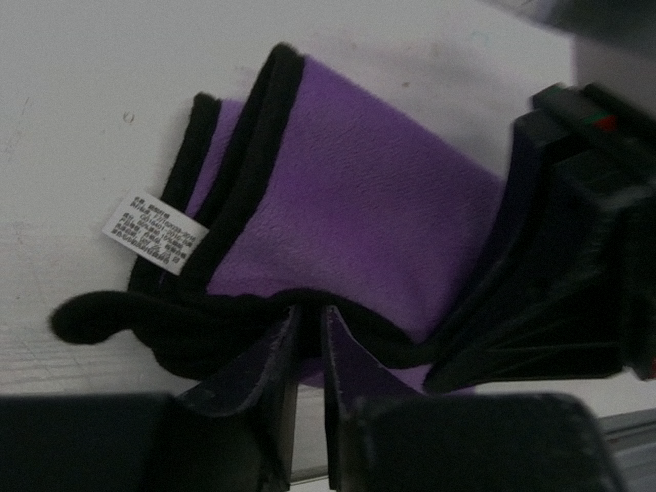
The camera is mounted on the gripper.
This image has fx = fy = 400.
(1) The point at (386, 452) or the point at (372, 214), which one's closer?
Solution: the point at (386, 452)
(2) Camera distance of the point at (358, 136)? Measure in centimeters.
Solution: 16.5 centimetres
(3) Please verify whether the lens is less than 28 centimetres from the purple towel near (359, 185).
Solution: yes
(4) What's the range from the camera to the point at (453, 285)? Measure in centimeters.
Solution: 18.7 centimetres
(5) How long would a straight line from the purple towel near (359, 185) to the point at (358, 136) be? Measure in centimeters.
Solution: 2.0 centimetres
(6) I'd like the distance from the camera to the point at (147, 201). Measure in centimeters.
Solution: 15.1 centimetres
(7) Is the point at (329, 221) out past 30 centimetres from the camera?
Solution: no
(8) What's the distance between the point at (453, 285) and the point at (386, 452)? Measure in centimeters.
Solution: 16.3 centimetres
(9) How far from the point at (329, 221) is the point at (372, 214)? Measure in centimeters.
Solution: 2.0 centimetres
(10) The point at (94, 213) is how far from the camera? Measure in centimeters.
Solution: 14.9 centimetres
